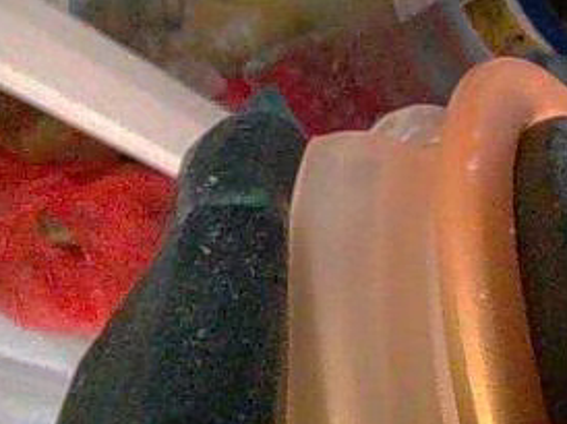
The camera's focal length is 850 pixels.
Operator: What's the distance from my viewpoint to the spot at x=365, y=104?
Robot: ~48.2 centimeters
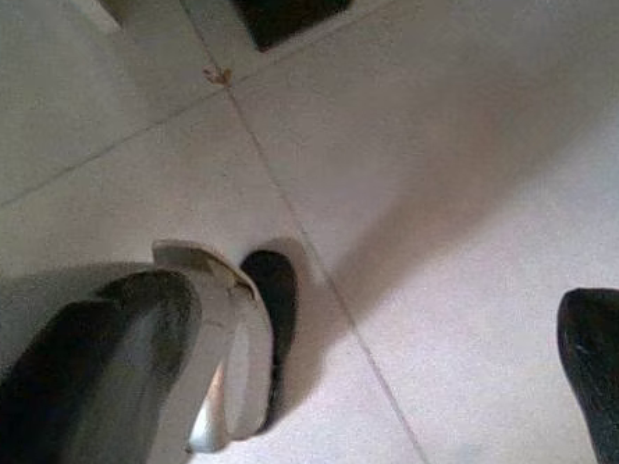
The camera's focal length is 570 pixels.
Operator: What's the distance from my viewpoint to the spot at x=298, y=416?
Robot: ~61.0 centimeters
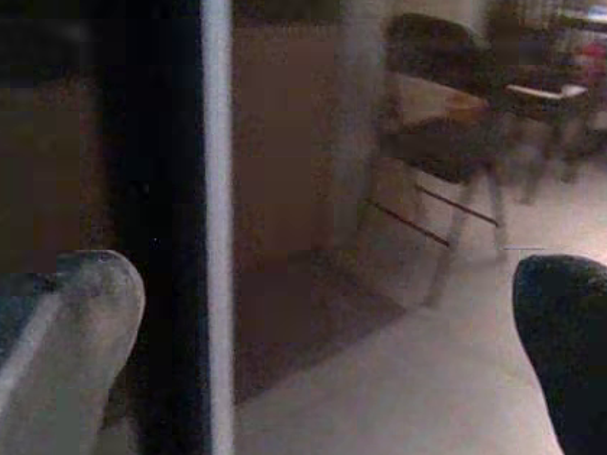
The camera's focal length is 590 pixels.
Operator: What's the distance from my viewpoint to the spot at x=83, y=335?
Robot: ~7.8 centimeters
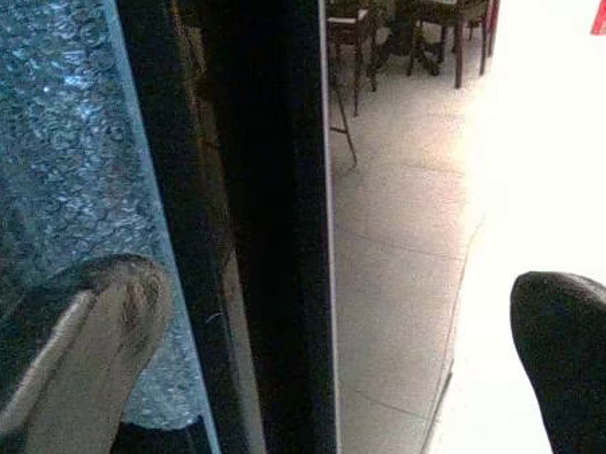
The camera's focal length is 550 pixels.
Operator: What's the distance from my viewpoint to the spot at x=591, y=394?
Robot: ~7.8 centimeters
